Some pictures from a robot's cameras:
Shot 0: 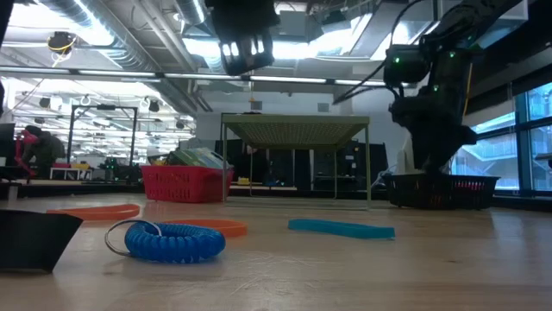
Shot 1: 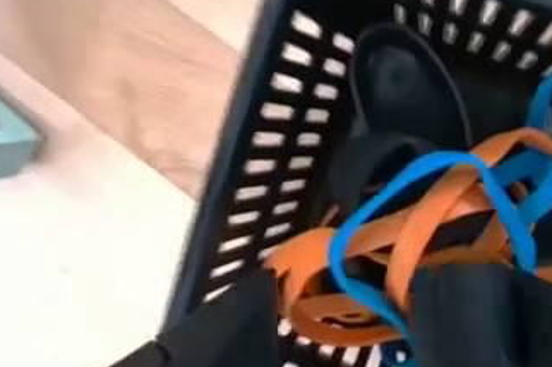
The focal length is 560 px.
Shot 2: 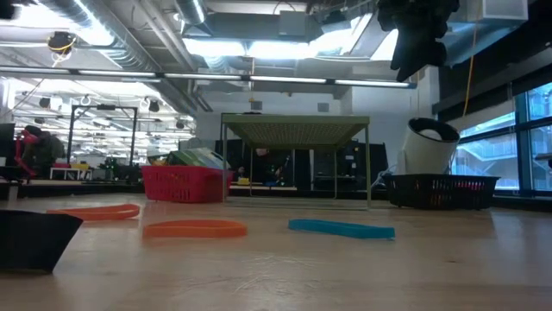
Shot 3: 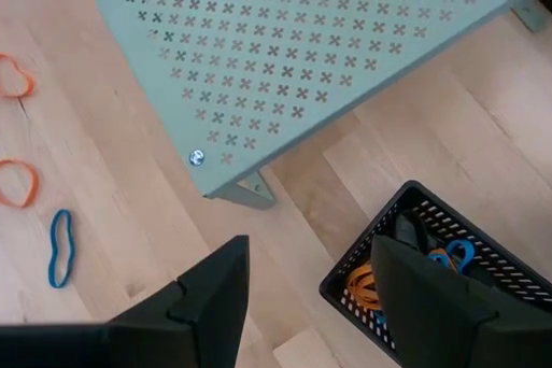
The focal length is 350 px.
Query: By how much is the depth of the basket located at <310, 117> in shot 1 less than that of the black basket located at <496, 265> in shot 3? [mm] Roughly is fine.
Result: 117 mm
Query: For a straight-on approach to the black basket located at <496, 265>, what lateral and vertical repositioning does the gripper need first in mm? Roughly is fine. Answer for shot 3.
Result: Right by 155 mm, down by 92 mm
